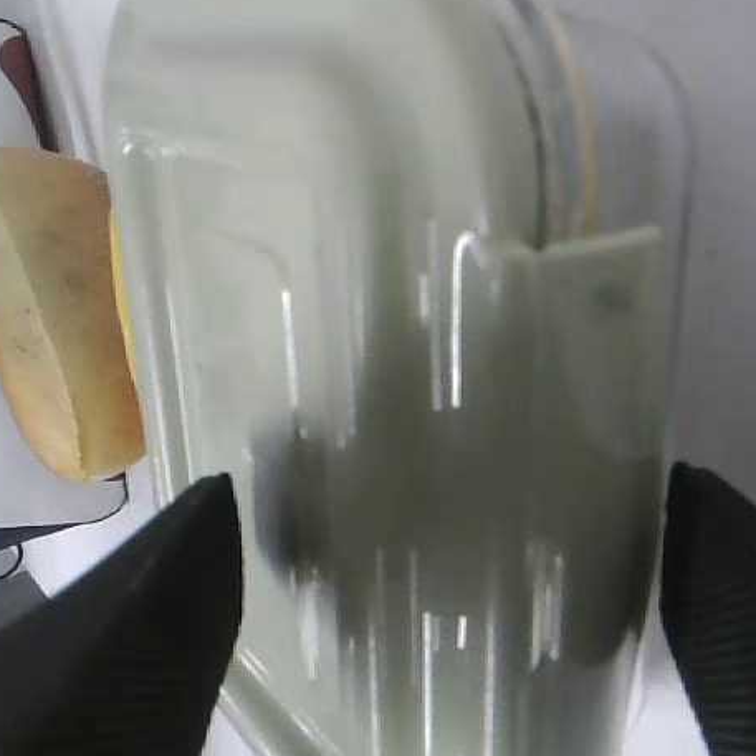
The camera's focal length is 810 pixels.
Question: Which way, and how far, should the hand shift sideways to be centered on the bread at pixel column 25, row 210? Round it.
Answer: 13 cm to the left.

